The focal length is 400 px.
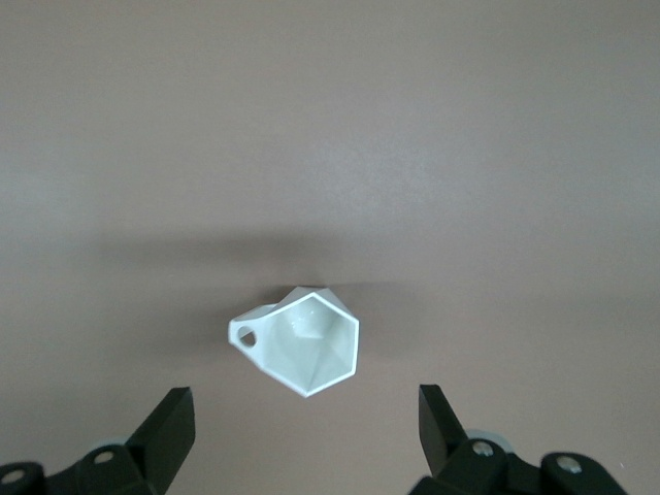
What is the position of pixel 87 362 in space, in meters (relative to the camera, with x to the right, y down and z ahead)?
(-0.259, 0.120, 0.418)

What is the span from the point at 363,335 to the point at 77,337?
300 mm

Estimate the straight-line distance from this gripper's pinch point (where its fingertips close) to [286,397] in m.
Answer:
0.29

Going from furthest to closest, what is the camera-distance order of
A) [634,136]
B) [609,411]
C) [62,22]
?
1. [609,411]
2. [634,136]
3. [62,22]

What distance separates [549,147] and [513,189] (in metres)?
0.06

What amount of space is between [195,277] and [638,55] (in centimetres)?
50.5

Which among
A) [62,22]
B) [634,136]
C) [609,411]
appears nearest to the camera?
[62,22]

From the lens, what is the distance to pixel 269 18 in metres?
0.39

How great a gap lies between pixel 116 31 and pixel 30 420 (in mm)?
412

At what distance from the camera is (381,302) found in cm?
42.1

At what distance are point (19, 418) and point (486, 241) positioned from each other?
529 mm

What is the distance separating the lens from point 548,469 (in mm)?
96

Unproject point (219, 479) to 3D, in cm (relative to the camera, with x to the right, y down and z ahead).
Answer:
(-12.5, 25.3, 43.6)

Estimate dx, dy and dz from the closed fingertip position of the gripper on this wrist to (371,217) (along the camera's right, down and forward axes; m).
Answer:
(0.051, -0.093, 0.247)

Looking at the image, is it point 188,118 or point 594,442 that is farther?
point 594,442

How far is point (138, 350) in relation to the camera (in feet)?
1.37

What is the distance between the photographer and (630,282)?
425 mm

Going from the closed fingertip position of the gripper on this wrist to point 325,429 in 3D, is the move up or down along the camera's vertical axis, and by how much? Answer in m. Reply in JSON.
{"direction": "down", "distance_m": 0.137}

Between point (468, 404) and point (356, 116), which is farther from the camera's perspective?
point (468, 404)

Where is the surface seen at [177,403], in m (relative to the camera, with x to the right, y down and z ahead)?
(-0.053, 0.053, 0.136)

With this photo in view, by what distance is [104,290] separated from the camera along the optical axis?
41.0cm

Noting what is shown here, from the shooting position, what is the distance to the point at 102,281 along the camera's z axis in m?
0.41

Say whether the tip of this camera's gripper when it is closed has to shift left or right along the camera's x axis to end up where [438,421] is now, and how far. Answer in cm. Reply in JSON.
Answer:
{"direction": "right", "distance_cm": 4.3}

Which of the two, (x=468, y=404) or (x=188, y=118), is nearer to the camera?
(x=188, y=118)

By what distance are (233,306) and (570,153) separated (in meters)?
0.38

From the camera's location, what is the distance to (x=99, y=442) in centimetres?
42.5

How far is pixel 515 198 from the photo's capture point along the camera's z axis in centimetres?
41.2
